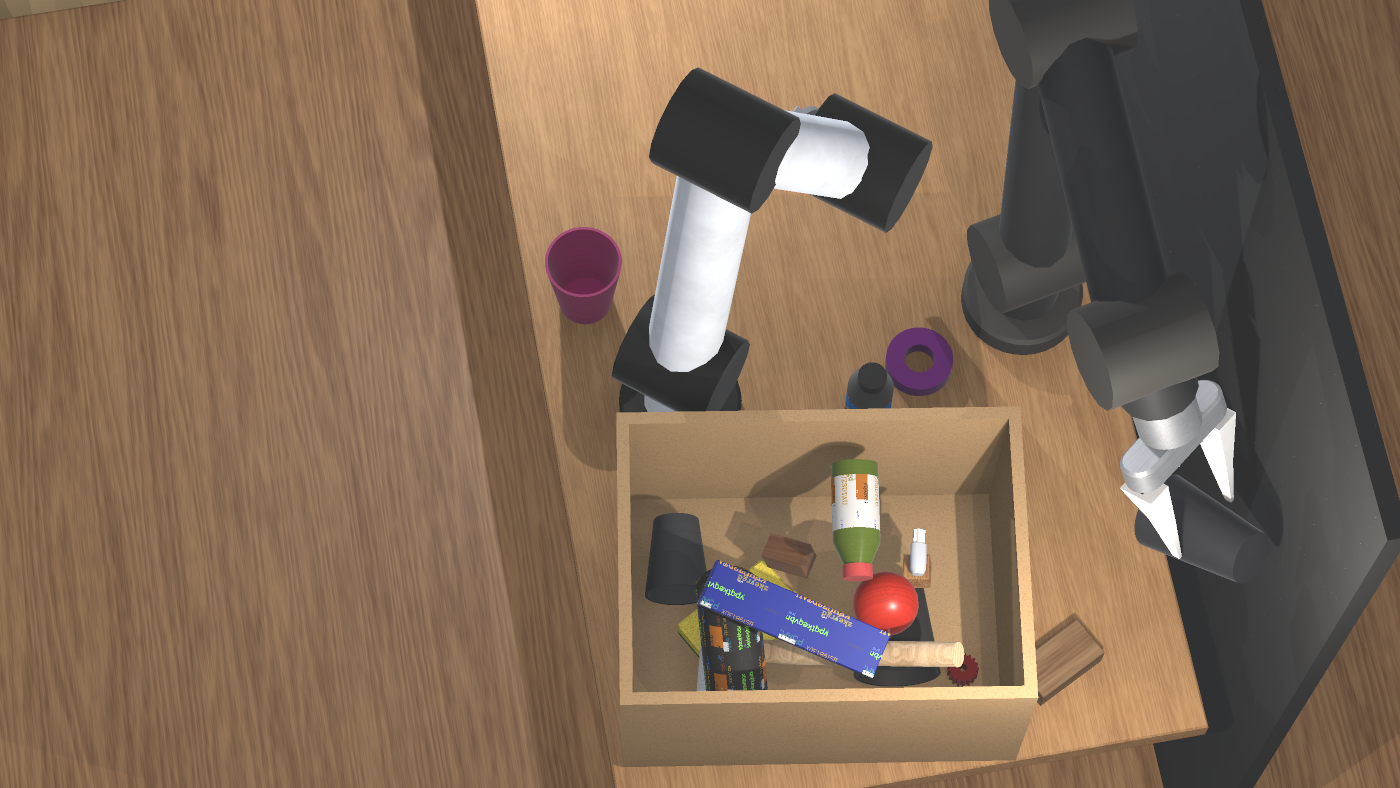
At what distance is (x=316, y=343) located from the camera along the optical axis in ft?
13.975

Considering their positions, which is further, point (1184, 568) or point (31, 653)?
point (31, 653)

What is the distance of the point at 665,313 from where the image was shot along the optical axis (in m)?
3.292

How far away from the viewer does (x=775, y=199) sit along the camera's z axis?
3.634m

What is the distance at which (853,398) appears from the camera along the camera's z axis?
11.380 ft

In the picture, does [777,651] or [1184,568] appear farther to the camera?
[1184,568]

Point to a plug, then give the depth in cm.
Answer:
(918, 553), 335.7 cm

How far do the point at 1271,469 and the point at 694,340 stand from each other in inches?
22.78

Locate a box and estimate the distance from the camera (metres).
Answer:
(794, 619), 3.238 metres

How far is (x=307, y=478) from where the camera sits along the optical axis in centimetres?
419.1

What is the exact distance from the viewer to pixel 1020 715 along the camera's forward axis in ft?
10.670

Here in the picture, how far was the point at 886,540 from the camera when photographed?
348.6 centimetres

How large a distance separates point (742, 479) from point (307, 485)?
0.911m

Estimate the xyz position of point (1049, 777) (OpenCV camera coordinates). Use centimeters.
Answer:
(42.4, 46.5, 405.7)

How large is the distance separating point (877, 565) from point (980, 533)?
0.374 feet

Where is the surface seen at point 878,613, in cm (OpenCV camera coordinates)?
(17.7, 21.7, 331.1)

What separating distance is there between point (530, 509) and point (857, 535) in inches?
37.31

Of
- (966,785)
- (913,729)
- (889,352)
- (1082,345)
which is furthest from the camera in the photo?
(966,785)

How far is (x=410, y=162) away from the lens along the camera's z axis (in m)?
4.356
